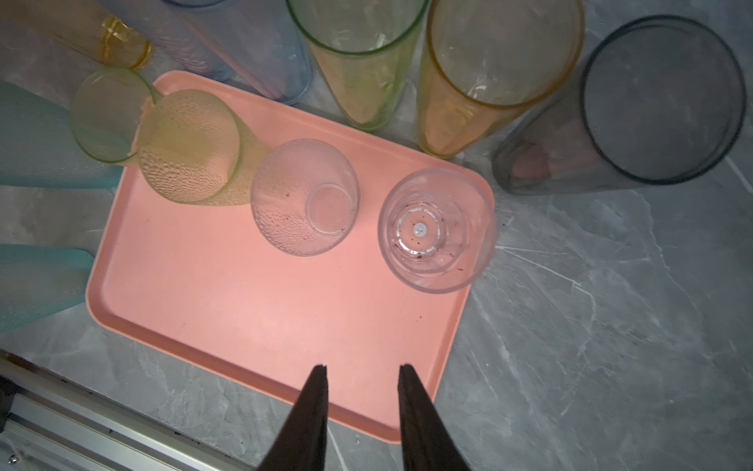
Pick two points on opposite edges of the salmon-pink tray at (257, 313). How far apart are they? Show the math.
True span ≈ 38.5 cm
Edges: (116, 195), (460, 316)
Span in the image = sqrt((460 - 116)^2 + (316 - 195)^2) = 365 px
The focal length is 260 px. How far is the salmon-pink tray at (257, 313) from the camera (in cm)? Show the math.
Distance = focal length * true span / span in the image = 260 * 38.5 / 365 = 27.4 cm
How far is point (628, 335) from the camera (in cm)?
26.9
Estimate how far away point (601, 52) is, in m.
0.143
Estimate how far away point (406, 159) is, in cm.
27.9
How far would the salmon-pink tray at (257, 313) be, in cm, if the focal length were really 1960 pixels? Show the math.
Distance = focal length * true span / span in the image = 1960 * 38.5 / 365 = 206.7 cm
